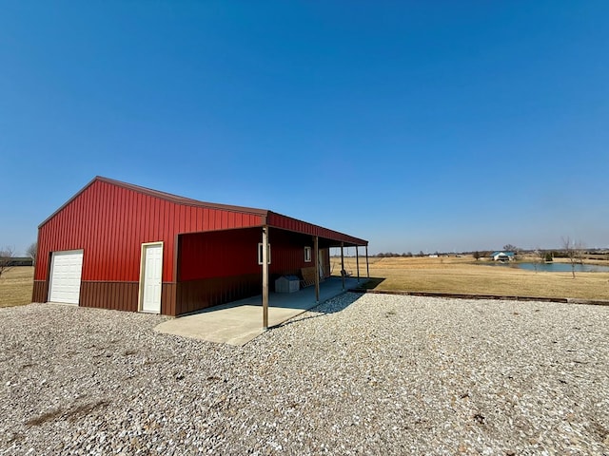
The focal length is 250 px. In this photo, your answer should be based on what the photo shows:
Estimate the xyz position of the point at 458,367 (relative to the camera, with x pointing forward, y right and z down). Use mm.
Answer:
(4148, 2526, 2292)

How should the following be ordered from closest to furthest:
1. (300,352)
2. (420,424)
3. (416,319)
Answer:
(420,424) → (300,352) → (416,319)

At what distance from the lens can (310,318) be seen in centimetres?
713

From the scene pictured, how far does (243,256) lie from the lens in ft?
34.1

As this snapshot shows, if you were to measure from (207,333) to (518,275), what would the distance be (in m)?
25.7

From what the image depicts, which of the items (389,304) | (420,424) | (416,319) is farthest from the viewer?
(389,304)

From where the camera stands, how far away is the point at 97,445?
7.97 feet

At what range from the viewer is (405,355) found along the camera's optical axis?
4621 mm

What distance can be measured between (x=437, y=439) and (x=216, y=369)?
3171mm

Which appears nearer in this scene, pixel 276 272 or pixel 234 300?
pixel 234 300

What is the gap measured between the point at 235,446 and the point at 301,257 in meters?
13.3

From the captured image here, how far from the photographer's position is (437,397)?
327cm

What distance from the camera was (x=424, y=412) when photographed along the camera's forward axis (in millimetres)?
2943

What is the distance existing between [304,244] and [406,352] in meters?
11.4

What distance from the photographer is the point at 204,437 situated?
254 centimetres

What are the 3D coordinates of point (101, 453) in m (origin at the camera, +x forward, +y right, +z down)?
(2.32, -1.87, 2.08)

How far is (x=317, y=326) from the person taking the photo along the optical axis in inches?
252

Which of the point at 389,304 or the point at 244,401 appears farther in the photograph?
the point at 389,304

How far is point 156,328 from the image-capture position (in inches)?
249

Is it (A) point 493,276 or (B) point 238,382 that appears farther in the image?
(A) point 493,276

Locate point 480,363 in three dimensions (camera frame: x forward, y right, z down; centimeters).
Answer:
(430, 299, 231)

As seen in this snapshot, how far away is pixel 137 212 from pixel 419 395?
30.6 feet

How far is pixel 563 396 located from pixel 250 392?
4.10 m
